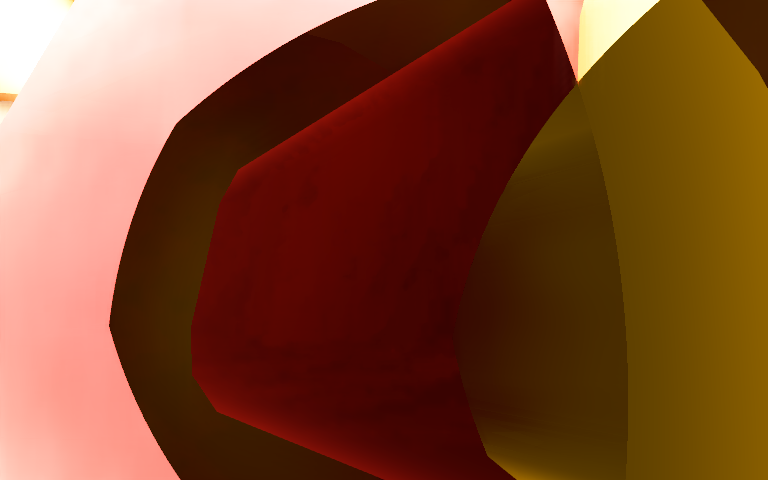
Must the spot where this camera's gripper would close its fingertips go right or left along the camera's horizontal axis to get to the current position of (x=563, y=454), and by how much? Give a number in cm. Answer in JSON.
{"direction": "right", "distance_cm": 1.6}

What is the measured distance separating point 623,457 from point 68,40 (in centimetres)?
4.4

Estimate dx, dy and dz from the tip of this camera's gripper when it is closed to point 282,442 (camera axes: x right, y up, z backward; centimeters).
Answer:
(-0.8, 1.1, 15.7)

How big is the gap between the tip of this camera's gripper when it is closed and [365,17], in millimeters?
161

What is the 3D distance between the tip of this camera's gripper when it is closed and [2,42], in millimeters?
200

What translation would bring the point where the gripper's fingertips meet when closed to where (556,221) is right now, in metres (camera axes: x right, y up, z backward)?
(0.019, 0.033, 0.156)

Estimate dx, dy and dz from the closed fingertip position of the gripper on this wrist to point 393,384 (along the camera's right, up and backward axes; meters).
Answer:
(0.002, 0.025, 0.184)

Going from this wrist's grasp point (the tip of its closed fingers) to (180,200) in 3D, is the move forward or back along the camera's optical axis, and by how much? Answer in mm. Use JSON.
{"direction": "back", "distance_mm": 160}

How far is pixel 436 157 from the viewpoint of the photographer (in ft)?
0.08

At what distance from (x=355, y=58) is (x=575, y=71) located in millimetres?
47

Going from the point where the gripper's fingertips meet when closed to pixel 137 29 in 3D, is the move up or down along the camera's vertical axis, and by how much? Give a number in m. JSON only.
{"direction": "up", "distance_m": 0.040}

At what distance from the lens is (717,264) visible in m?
0.02

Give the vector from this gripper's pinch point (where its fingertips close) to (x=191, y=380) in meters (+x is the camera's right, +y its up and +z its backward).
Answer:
(-0.015, 0.019, 0.161)

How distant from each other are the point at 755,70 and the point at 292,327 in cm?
3.3

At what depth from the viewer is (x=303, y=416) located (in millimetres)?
30

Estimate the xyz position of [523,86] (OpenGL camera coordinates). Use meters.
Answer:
(0.006, 0.006, -0.020)

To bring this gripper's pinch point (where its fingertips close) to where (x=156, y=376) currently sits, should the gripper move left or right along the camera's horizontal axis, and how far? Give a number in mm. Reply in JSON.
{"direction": "left", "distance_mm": 18}

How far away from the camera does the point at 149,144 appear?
1.8cm
